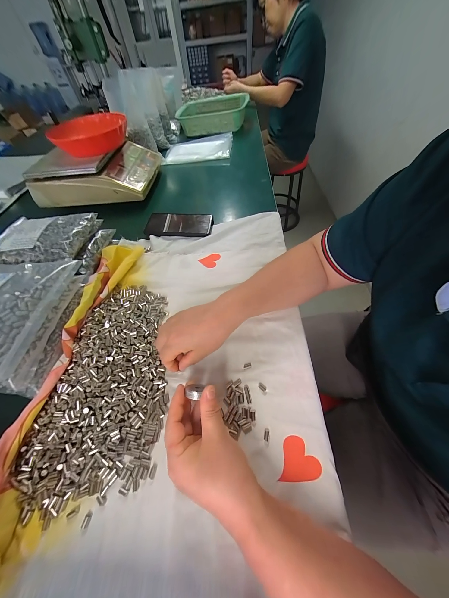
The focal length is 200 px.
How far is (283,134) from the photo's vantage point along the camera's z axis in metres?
1.140

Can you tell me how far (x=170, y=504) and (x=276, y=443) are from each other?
131 millimetres

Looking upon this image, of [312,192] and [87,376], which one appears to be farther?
[312,192]

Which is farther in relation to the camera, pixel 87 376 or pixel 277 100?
pixel 277 100

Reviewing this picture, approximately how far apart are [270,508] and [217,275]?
326 mm

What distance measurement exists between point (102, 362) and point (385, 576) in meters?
0.362

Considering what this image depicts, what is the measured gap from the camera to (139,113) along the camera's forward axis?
753 mm

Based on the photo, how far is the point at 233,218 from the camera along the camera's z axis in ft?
1.676

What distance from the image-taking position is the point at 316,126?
117.3 cm

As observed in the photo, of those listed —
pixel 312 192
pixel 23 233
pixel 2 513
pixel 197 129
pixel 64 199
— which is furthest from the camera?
pixel 312 192

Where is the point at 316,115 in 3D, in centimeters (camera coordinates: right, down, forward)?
(51.1, -102.3, 112.7)

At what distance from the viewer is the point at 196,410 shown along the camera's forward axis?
244mm

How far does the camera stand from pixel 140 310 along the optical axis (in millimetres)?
365

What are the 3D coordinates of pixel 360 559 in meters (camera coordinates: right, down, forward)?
(0.114, 0.218, 0.169)

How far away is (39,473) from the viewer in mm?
234

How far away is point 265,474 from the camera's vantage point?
224mm

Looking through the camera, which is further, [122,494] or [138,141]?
[138,141]

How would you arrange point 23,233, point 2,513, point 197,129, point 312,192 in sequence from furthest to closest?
point 312,192, point 197,129, point 23,233, point 2,513

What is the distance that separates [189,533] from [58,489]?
157 mm

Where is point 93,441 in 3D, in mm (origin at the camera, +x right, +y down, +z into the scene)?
(-163, 177, 251)

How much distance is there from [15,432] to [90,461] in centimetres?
9.3

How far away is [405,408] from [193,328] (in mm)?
261

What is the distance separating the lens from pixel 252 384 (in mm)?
283
